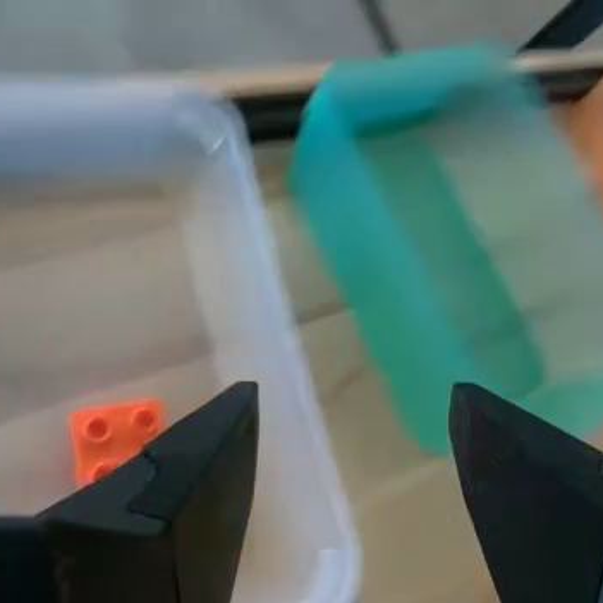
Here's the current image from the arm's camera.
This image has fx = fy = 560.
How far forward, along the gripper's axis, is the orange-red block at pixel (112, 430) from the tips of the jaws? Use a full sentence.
For the fingertips to be even with the orange-red block at pixel (112, 430), the arm must advance 7.2 centimetres.
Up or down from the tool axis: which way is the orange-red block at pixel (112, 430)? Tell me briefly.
Move down.
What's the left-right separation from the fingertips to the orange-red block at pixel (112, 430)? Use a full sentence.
Measured left/right from the fingertips, the orange-red block at pixel (112, 430) sits 8.0 centimetres left.
